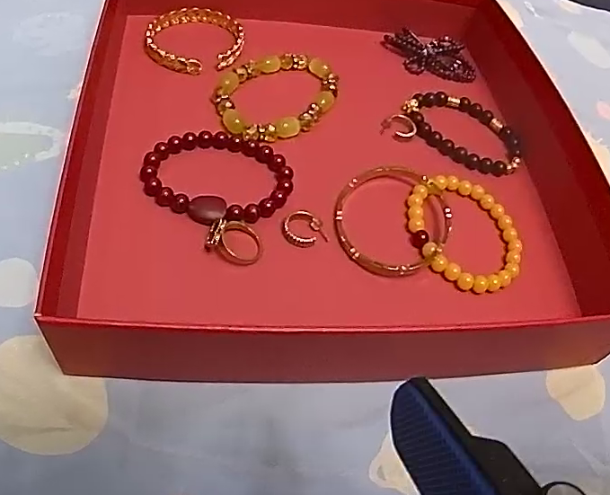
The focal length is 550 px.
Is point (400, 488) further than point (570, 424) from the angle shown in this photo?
No

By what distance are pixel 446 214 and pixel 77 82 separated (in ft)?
0.676

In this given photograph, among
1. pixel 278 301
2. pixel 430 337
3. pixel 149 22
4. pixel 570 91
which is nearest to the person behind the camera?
pixel 430 337

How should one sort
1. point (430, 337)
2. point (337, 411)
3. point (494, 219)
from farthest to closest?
point (494, 219), point (337, 411), point (430, 337)

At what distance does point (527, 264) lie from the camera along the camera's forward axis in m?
0.264

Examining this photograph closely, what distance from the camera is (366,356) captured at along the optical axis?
188 mm

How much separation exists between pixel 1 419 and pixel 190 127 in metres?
0.167

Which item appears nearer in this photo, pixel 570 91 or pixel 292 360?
pixel 292 360

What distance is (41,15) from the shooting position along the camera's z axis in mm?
307

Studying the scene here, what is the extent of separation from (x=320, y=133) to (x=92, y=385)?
17.0 centimetres

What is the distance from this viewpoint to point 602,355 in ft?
0.753

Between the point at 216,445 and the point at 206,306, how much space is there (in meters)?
0.057

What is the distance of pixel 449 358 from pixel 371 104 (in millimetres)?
162

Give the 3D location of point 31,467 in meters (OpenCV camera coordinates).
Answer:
(-0.091, 0.080, 0.166)

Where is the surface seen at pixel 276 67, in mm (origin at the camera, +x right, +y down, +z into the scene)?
(-14, -101, 303)

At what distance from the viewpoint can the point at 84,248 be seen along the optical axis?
0.215 meters

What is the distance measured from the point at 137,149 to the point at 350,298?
123mm

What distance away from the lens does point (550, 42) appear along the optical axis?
0.400m

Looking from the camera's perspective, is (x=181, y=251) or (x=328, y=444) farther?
(x=181, y=251)

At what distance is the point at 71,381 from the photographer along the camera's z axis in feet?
0.613

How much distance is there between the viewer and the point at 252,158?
0.874ft

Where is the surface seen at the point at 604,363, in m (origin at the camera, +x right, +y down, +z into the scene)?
(0.151, 0.056, 0.241)

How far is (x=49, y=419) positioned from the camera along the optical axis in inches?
6.96
